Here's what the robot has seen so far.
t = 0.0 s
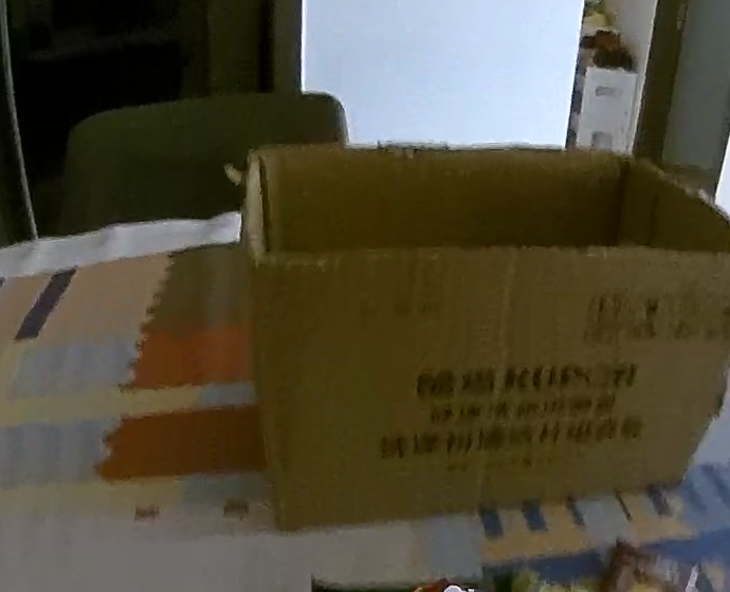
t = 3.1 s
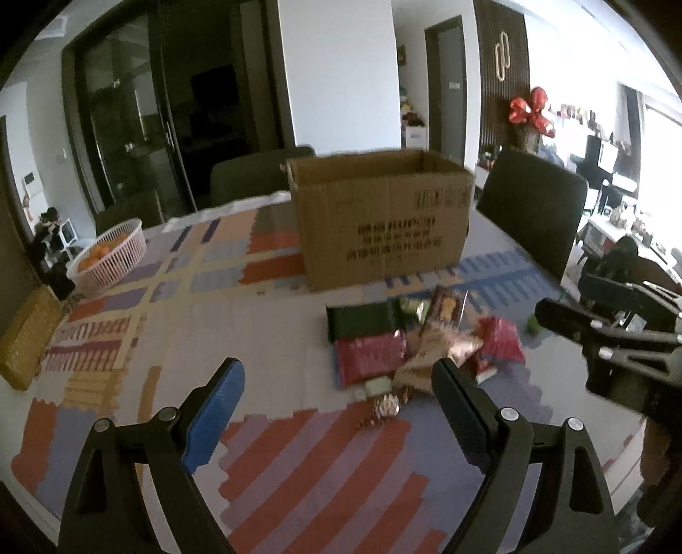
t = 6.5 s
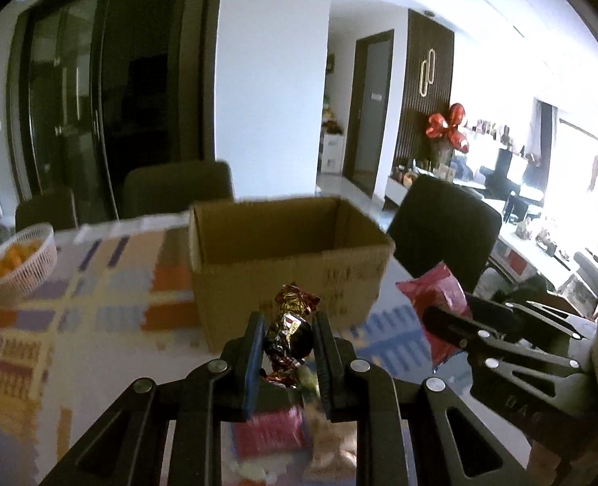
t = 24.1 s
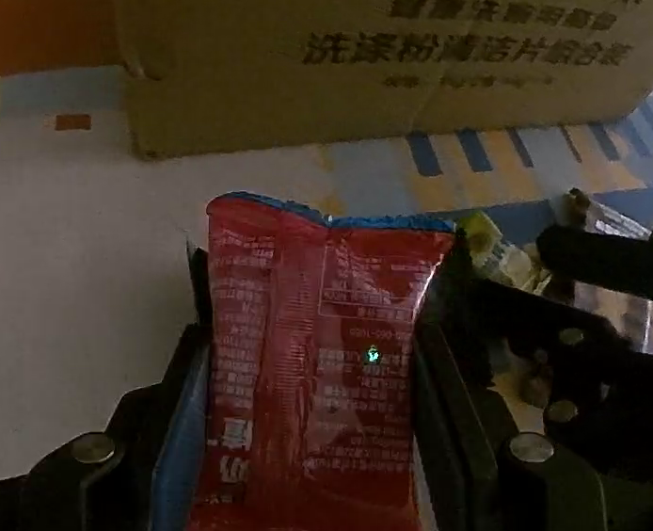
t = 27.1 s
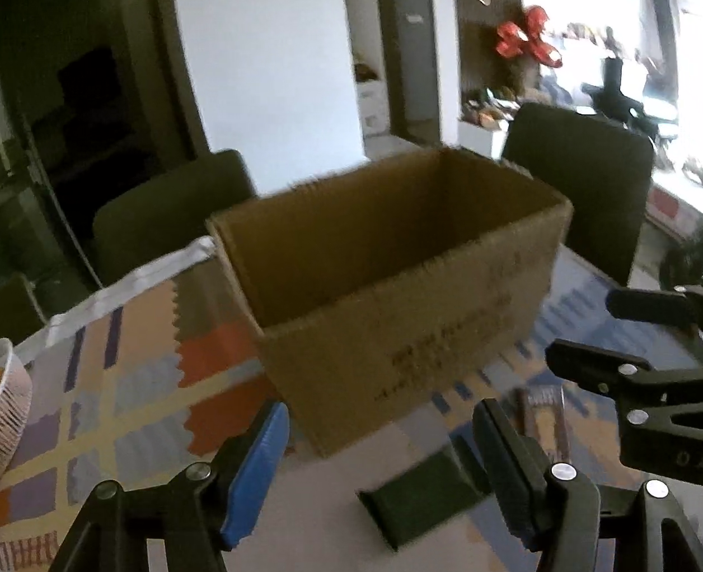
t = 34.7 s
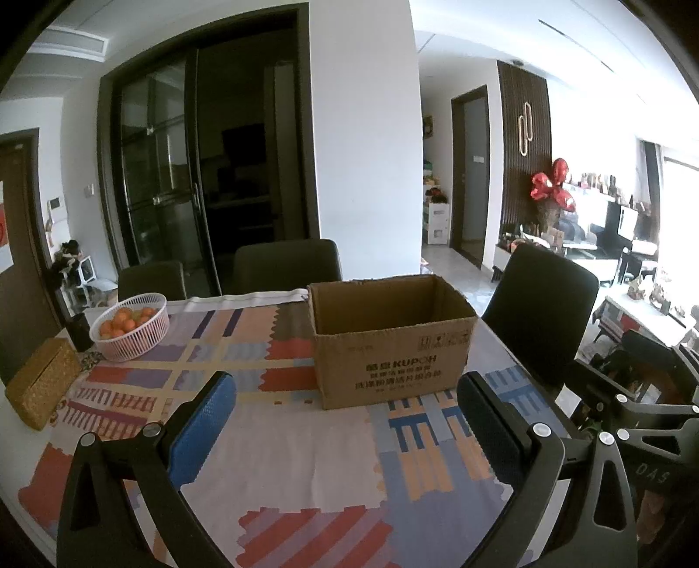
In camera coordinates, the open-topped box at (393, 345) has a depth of 34 cm.
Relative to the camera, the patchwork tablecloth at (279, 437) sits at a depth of 35 cm.
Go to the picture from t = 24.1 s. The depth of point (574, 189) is 22 cm.
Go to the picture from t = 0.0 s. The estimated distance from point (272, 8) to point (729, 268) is 128 cm.
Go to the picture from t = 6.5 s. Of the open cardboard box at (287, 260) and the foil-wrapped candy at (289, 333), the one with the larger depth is the open cardboard box.
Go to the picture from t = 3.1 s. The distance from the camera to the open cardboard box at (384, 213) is 29 cm.
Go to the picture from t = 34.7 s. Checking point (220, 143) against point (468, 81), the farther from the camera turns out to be point (468, 81).
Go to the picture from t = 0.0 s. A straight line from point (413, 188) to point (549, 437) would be 16 cm long.
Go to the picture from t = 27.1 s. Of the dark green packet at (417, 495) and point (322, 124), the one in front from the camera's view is the dark green packet at (417, 495).
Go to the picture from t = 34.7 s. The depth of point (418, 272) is 165 cm.
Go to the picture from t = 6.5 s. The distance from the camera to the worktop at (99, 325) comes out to 29 cm.
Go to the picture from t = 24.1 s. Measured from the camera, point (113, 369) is 16 cm away.
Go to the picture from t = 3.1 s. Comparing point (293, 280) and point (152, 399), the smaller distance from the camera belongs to point (152, 399).
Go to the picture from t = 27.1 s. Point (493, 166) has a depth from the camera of 27 cm.
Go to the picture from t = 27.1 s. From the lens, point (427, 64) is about 267 cm away.
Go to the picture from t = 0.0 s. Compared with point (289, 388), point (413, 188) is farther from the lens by 11 cm.
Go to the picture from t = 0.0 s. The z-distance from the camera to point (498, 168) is 38 cm.
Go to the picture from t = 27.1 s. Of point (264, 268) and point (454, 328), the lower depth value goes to point (454, 328).
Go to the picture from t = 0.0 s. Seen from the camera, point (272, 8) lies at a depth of 131 cm.
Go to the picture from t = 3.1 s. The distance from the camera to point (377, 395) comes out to 23 cm.
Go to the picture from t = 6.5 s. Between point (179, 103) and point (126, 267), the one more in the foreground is point (126, 267).
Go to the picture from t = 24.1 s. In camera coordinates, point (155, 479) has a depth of 8 cm.
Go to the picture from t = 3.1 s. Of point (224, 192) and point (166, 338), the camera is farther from point (224, 192).
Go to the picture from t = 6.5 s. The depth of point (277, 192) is 151 cm.
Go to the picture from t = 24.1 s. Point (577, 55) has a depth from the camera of 19 cm.
